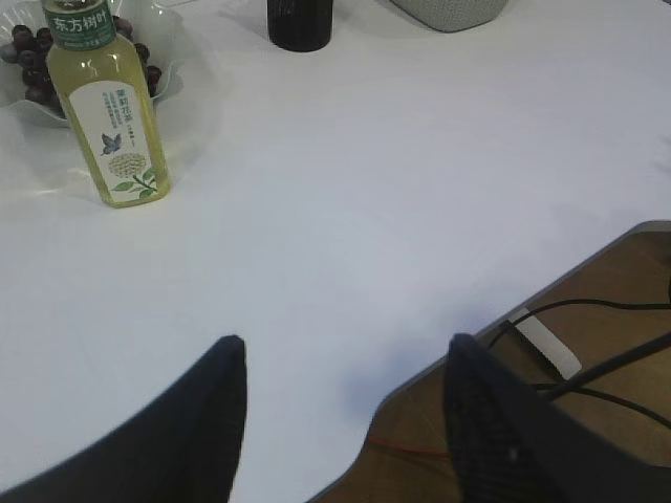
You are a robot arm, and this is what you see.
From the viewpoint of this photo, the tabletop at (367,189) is 49.4 centimeters away.
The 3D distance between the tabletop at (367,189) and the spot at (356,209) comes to 2.9 centimeters.
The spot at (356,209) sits 47.6 centimeters from the camera.
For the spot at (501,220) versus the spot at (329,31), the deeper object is the spot at (329,31).
